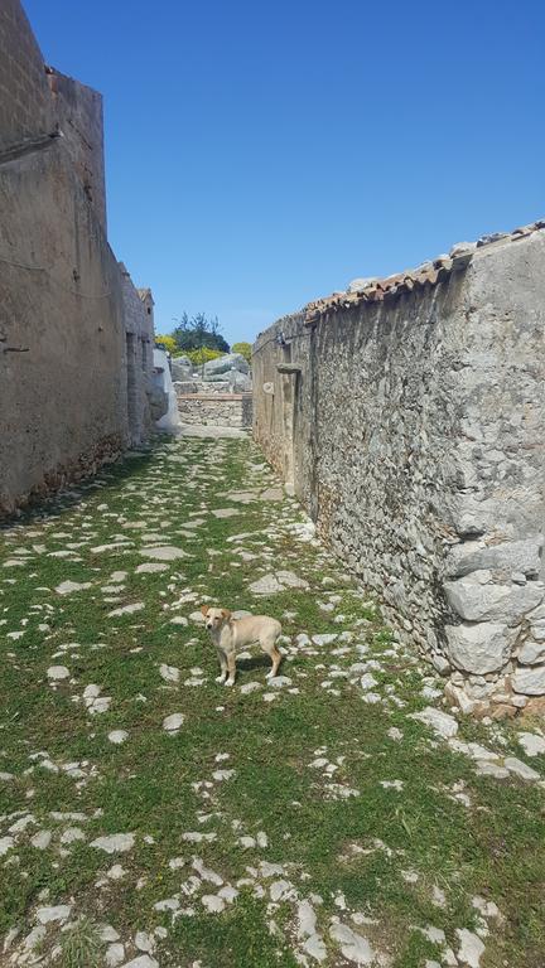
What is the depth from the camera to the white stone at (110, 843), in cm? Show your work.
Opposite edges: (90, 845), (135, 839)
Real span across the view ~ 22.0 cm
Span in pixels = sqrt((135 - 90)**2 + (845 - 839)**2) = 45 px
Focal length ~ 630 px
Distance = focal length * real span / span in pixels = 630 * 22.0 / 45 = 308.0 cm
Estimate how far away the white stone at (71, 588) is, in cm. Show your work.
Opposite edges: (55, 591), (90, 582)
Real span across the view ~ 35.9 cm
Span in pixels = sqrt((90 - 55)**2 + (591 - 582)**2) = 36 px
Distance = focal length * real span / span in pixels = 630 * 35.9 / 36 = 628.2 cm
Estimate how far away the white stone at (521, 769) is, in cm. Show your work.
Opposite edges: (504, 758), (539, 780)
Real span across the view ~ 24.1 cm
Span in pixels = sqrt((539 - 504)**2 + (780 - 758)**2) = 41 px
Distance = focal length * real span / span in pixels = 630 * 24.1 / 41 = 370.3 cm
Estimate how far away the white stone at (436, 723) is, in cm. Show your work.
Opposite edges: (421, 710), (456, 735)
Real span across the view ~ 28.1 cm
Span in pixels = sqrt((456 - 421)**2 + (735 - 710)**2) = 43 px
Distance = focal length * real span / span in pixels = 630 * 28.1 / 43 = 411.7 cm
